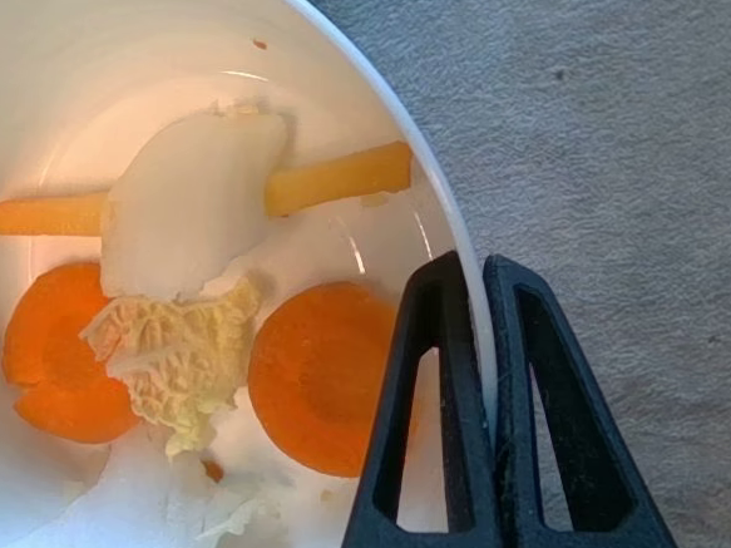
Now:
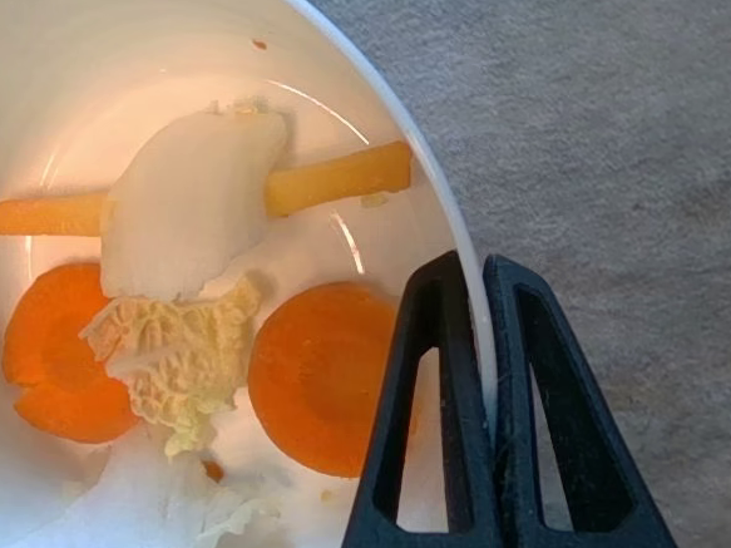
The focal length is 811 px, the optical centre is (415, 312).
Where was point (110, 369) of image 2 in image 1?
moved
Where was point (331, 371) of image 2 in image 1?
moved
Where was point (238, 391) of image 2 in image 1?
moved
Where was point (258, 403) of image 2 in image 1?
moved
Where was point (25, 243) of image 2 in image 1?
moved
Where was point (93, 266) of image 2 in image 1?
moved
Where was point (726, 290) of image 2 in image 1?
out of view
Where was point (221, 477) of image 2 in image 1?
moved
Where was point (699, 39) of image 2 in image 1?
out of view
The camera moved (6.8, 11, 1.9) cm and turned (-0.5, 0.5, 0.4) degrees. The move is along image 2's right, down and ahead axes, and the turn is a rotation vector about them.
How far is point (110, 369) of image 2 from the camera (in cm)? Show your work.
Same point in image 1: it moved, so can't triangulate
Depth ≈ 14.6 cm
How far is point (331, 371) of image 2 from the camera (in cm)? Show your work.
Same point in image 1: it moved, so can't triangulate
Depth ≈ 14.3 cm
